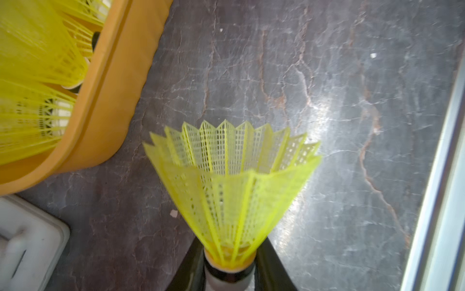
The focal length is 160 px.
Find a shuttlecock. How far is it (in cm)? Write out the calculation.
Position in the image: (36, 108)
Edge pixels: (37, 82), (37, 153)
Apparent span = 153 − 82 = 71 px
Real span ≈ 4.3 cm
Depth = focal length × real span / apparent span = 160 × 4.3 / 71 = 9.7 cm
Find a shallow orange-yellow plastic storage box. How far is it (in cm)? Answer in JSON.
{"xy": [109, 96], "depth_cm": 10.8}
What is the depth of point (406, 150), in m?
0.15
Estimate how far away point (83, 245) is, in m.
0.15
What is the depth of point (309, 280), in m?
0.15
